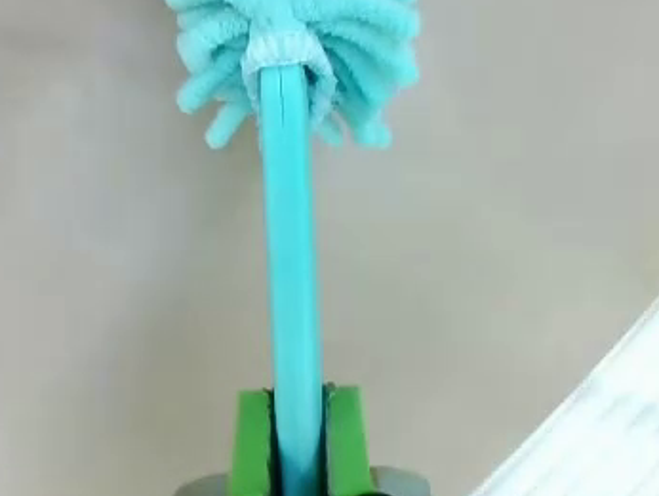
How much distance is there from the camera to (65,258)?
1.019 ft

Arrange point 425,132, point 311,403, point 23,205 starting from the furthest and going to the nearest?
point 425,132 > point 23,205 > point 311,403

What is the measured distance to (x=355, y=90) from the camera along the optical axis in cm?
15.6

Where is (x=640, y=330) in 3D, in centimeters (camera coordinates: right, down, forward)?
(25.9, 6.9, 53.3)

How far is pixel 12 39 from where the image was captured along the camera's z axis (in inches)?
11.54

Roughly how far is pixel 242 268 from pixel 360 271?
0.188ft

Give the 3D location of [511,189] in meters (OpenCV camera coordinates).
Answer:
(0.093, -0.029, 0.344)

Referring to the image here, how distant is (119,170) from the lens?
0.310 m

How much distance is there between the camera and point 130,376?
323 millimetres

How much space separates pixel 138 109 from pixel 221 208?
0.061 meters

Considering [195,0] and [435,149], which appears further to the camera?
[435,149]

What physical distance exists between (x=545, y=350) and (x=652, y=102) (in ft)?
0.488

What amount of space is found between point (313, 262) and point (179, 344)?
205 millimetres

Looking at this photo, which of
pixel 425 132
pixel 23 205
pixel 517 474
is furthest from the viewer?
pixel 517 474

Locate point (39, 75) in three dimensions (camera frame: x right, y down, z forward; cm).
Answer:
(-13.5, -8.1, 29.8)

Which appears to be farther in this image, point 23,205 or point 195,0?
point 23,205

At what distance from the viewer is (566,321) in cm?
35.9

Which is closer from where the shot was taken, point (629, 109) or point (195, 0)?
point (195, 0)

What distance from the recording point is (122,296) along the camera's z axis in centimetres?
31.8

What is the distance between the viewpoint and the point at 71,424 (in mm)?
321

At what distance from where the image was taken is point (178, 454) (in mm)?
332

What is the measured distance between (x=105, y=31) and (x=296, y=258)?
0.218m

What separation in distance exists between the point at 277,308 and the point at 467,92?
0.232 metres
